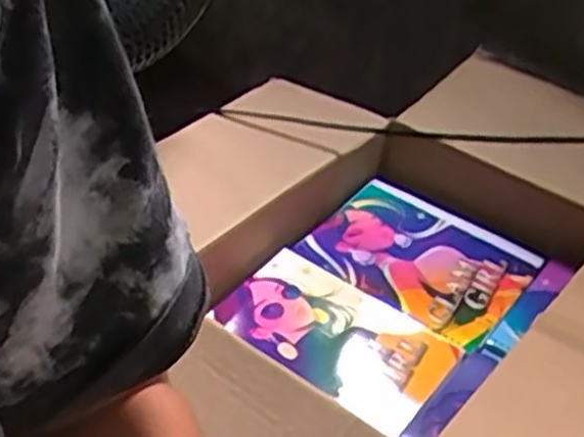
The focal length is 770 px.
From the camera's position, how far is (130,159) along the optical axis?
0.249 meters

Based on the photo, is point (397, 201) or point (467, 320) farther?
point (397, 201)

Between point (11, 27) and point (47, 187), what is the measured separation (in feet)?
0.150

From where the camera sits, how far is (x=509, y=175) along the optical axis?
0.789m

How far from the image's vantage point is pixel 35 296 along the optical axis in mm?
229

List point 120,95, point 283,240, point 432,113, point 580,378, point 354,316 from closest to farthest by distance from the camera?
point 120,95
point 580,378
point 354,316
point 283,240
point 432,113

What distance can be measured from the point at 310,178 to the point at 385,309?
17.5 cm

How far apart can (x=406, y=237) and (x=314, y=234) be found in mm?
94

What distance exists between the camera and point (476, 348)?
2.207 ft

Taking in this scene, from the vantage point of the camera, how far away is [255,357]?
0.574m

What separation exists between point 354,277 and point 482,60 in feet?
1.102

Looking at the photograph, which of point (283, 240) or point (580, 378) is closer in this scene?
point (580, 378)

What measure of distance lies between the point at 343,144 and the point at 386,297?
16.7 cm

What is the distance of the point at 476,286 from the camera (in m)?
0.729

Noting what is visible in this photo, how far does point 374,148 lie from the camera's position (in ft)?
2.566

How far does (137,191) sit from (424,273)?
20.93 inches

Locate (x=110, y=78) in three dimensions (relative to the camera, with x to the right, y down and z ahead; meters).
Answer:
(-0.056, -0.043, 0.236)

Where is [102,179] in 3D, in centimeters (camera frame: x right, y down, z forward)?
(-6.1, -1.3, 24.9)

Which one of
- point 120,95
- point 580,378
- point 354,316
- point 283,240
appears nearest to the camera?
point 120,95

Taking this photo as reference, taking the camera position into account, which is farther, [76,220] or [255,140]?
[255,140]

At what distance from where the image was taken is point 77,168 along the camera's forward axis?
0.780ft

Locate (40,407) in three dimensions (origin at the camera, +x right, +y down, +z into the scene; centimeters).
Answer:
(-8.8, 6.6, 26.8)

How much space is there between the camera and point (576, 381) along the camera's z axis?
598mm
